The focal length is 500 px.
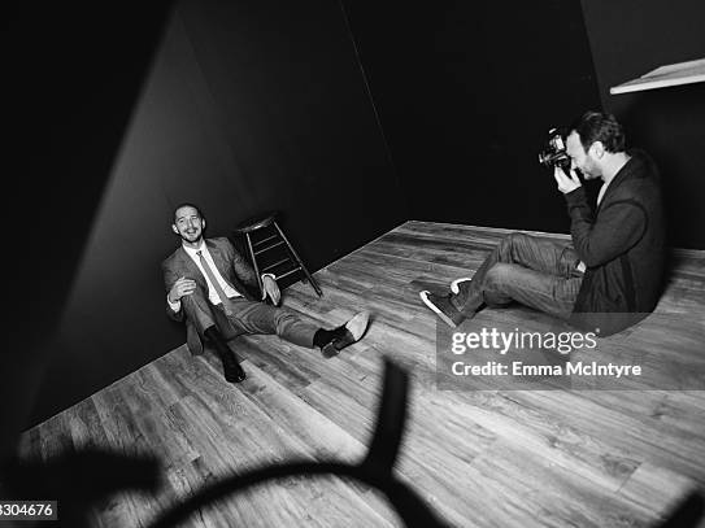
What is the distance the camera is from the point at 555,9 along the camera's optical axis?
9.38ft

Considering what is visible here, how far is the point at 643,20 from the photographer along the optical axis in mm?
2480

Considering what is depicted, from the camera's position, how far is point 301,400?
276 cm

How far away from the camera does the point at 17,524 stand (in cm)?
245

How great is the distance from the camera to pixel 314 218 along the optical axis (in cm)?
457

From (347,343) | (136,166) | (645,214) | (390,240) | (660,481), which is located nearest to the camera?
(660,481)

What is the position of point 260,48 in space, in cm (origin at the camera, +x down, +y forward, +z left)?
(-175, 411, 75)

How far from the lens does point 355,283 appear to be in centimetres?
407

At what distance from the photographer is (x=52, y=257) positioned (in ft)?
11.5

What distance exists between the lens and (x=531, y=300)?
2554mm

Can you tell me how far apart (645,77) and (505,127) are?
50.8 inches

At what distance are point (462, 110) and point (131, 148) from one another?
2.49 metres

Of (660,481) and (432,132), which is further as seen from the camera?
(432,132)

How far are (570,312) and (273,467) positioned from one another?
1590 mm

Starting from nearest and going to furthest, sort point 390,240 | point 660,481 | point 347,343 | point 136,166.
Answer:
point 660,481 → point 347,343 → point 136,166 → point 390,240

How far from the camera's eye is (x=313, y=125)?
4455 mm

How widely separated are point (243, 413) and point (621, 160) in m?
2.29

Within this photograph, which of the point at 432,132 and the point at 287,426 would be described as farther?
the point at 432,132

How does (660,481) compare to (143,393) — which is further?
(143,393)

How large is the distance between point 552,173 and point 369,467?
2376 millimetres

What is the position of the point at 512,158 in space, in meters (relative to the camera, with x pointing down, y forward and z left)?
(-0.78, 3.70, -1.18)

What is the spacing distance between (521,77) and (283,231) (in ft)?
7.38

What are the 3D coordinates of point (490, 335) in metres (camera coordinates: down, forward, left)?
(0.40, 2.78, -0.76)
